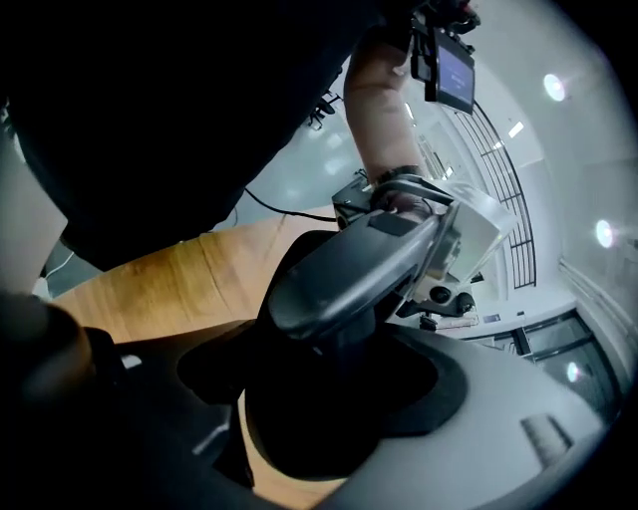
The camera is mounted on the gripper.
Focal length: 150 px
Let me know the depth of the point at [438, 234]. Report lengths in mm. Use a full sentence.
In camera coordinates, the point at [438, 234] has a depth of 77 millimeters.

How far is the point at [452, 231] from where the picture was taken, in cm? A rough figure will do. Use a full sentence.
The point at [452, 231] is at a depth of 7 centimeters.

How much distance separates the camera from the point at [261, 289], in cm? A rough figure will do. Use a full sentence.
The z-distance from the camera to the point at [261, 289] is 31 centimeters.

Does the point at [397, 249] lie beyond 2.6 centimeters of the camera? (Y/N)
Y.

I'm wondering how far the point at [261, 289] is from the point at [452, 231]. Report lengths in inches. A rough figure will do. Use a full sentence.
Measured in 3D, the distance from the point at [452, 231] to the point at [261, 289] is 13 inches.

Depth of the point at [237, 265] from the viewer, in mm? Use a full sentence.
The point at [237, 265] has a depth from the camera of 302 millimeters.

